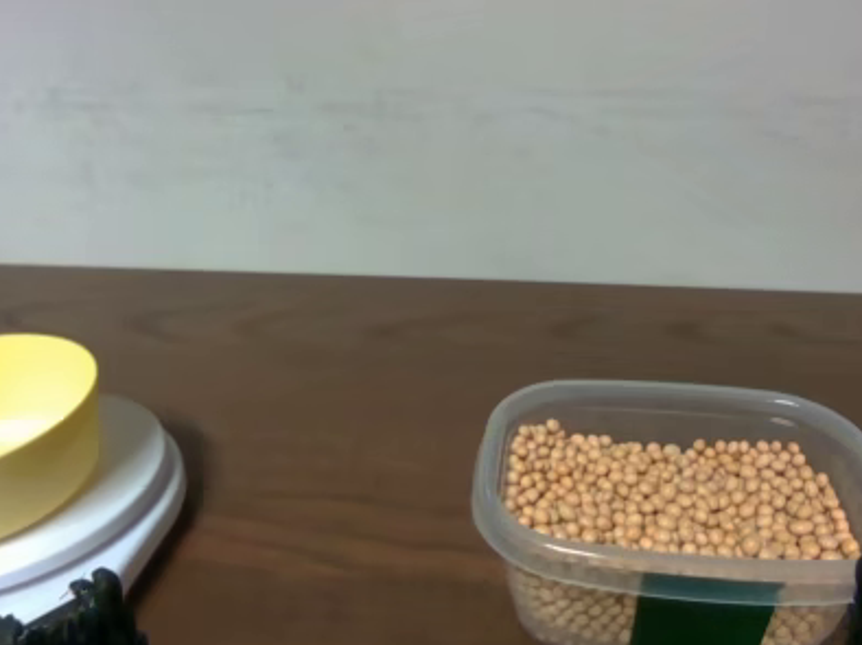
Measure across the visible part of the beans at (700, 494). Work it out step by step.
Actual span ≈ 13.8 cm
Edge pixels: (506, 476), (844, 508)
Apparent span = sqrt((844 - 506)^2 + (508 - 476)^2) = 340 px
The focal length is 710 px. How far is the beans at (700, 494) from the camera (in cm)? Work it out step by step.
Depth = focal length * actual span / apparent span = 710 * 13.8 / 340 = 28.8 cm
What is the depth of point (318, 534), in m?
0.353
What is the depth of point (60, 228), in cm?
63.4
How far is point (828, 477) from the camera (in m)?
0.303
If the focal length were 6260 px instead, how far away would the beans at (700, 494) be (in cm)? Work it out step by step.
Depth = focal length * actual span / apparent span = 6260 * 13.8 / 340 = 254.1 cm
